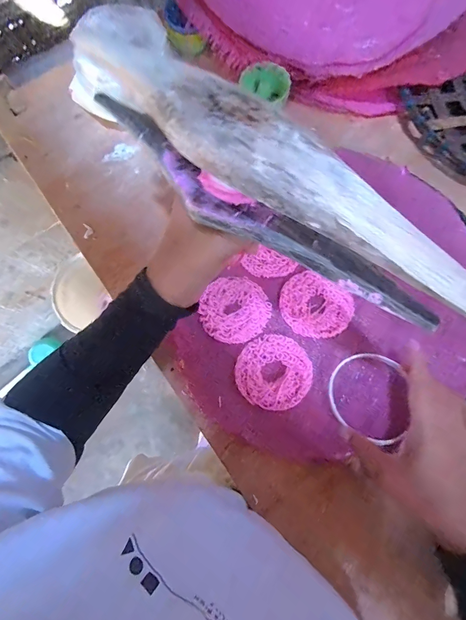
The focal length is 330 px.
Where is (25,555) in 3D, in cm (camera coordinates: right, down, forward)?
(-12.3, 14.6, 19.9)

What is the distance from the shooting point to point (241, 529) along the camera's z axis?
0.947ft

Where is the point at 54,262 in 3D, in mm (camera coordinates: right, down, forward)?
(-522, -139, 977)

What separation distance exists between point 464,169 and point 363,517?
41.6cm

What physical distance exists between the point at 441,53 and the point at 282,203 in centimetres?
44.0

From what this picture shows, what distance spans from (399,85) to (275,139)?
1.230 feet

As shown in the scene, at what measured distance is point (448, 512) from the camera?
0.257m

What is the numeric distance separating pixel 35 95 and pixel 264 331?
0.450 meters

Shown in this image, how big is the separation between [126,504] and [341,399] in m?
0.229

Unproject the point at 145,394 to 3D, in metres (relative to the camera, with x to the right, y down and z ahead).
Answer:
(-0.326, 0.319, 1.254)

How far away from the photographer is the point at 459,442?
0.280 meters

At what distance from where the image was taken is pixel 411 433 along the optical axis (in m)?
0.285

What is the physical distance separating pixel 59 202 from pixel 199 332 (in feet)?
0.832

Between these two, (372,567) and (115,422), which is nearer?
(372,567)

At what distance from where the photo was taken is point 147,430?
4.044 ft

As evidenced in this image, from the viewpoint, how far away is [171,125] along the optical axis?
0.194m

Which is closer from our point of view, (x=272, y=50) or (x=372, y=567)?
(x=372, y=567)

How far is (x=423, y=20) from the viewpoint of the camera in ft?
1.395

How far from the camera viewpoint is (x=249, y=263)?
39.1 centimetres

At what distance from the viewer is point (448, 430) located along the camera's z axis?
0.931 ft

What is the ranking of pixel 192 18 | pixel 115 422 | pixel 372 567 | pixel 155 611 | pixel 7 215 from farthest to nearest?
pixel 115 422 > pixel 7 215 > pixel 192 18 > pixel 372 567 > pixel 155 611

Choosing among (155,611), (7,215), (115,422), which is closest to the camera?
(155,611)

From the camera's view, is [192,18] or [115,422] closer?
[192,18]
